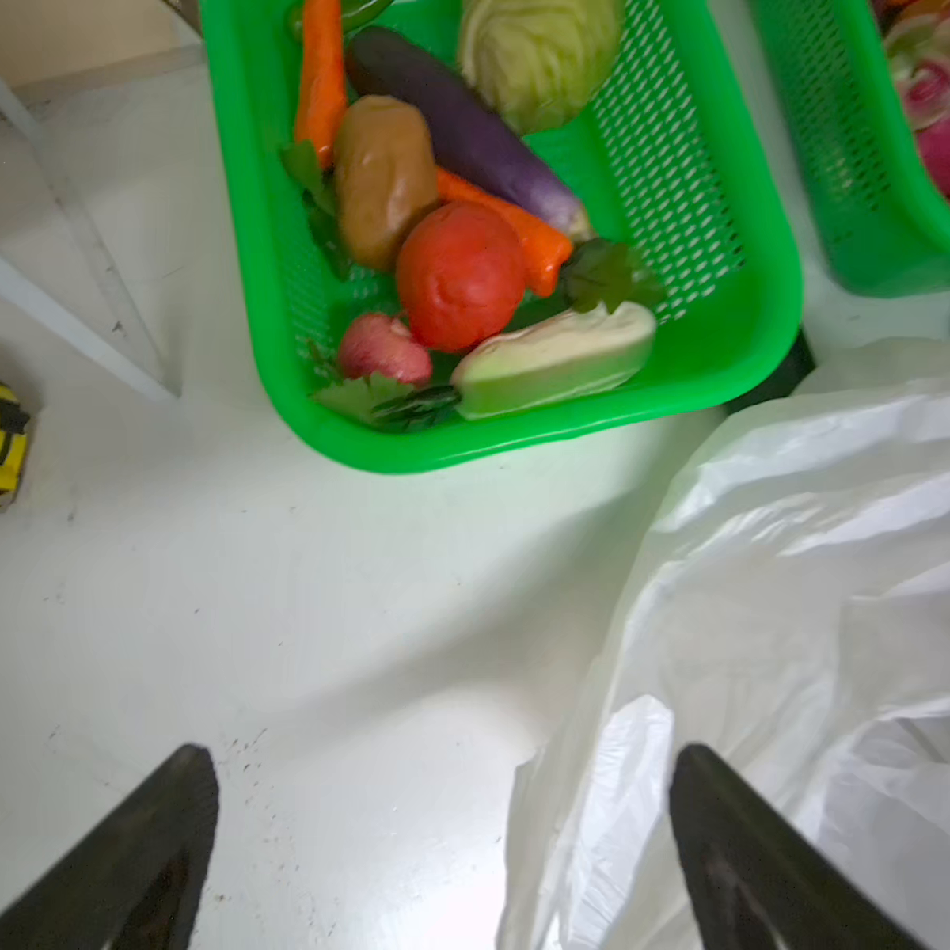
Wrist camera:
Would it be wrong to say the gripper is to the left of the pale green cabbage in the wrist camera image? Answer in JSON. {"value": "no"}
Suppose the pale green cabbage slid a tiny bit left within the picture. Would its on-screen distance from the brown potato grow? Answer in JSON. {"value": "no"}
